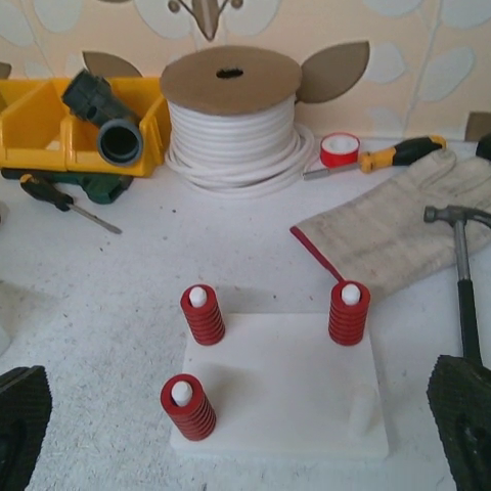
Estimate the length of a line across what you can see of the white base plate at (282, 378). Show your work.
Physical size ≈ 11.9 cm
Edges: (279, 459), (284, 313)
Apparent size = √((284 − 279)² + (459 − 313)²) = 146 px
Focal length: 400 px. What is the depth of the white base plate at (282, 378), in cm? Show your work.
Distance from the camera = focal length × physical size ÷ apparent size = 400 × 11.9 ÷ 146 = 32.6 cm
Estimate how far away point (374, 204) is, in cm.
44.7
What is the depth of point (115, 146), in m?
0.512
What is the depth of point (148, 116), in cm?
52.4
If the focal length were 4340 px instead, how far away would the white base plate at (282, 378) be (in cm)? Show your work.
Distance from the camera = focal length × physical size ÷ apparent size = 4340 × 11.9 ÷ 146 = 353.7 cm
